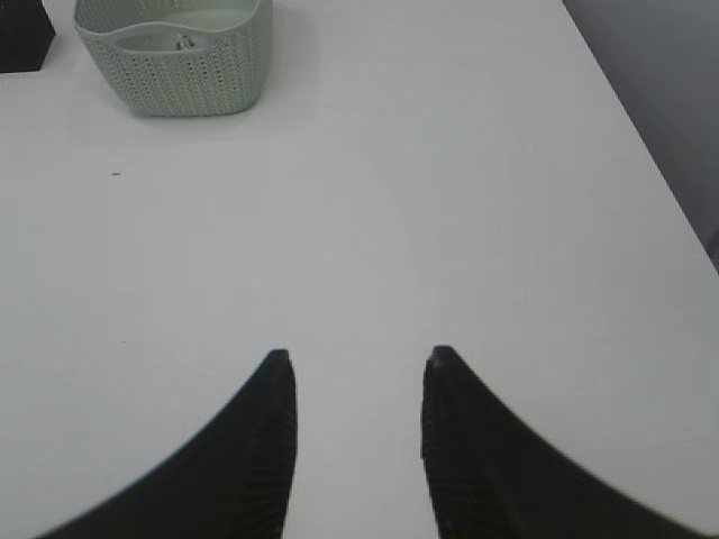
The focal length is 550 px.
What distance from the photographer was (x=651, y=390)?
0.35m

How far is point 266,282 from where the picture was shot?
39.6 cm

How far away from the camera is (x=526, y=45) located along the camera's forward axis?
0.57 m

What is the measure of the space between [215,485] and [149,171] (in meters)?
0.43

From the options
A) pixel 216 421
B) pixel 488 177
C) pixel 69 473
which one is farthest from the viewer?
pixel 488 177

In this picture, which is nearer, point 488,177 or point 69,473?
point 69,473

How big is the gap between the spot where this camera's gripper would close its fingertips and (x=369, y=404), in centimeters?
23.3

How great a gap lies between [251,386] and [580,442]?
289mm

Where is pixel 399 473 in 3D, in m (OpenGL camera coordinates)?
(0.021, -0.129, -0.319)

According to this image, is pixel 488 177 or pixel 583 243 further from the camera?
pixel 488 177

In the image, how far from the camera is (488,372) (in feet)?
1.16

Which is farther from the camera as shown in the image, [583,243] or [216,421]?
[583,243]

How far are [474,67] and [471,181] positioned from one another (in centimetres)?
15.8

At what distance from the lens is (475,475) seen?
77 mm

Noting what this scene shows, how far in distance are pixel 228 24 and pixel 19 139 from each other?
0.792 ft

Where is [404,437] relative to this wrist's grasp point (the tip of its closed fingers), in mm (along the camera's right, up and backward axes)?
(27, -87, -209)

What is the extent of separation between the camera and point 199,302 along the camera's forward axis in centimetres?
38.6

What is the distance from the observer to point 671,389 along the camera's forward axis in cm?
34.9

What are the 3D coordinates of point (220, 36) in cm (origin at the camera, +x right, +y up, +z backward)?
(-11.2, 16.8, -43.9)

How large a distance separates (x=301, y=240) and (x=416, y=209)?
9.5cm

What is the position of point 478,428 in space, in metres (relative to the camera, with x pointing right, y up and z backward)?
(0.018, -0.028, -0.085)

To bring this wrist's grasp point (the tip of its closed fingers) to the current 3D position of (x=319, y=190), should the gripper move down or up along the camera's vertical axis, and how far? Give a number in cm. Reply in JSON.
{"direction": "up", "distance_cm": 7.3}

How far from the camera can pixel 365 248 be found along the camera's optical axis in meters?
0.41

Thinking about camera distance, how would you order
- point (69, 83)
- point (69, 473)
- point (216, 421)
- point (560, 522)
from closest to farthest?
1. point (560, 522)
2. point (216, 421)
3. point (69, 473)
4. point (69, 83)

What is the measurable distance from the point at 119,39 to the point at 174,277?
0.20m

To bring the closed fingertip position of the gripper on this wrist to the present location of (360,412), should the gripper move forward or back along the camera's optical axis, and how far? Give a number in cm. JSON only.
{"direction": "forward", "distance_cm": 21.8}

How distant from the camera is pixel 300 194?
1.473 ft
